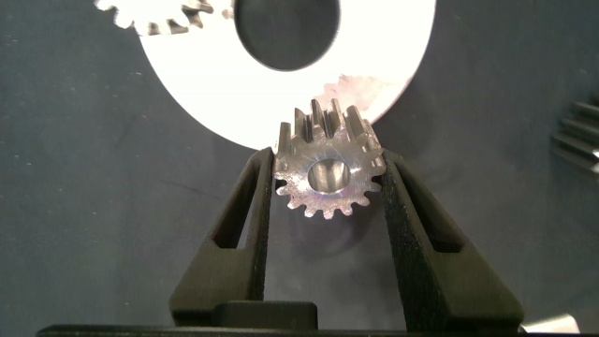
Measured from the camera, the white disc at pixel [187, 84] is 15.4 centimetres away.
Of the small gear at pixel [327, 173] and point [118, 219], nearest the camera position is the small gear at pixel [327, 173].
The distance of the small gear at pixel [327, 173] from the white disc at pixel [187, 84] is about 8.9 centimetres.
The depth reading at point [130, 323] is 23.2 centimetres.
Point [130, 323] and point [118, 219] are 9.8 centimetres apart.
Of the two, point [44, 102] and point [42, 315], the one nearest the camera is point [44, 102].
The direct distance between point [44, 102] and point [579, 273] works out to 38.5 centimetres.
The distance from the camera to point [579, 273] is 24.1 centimetres.
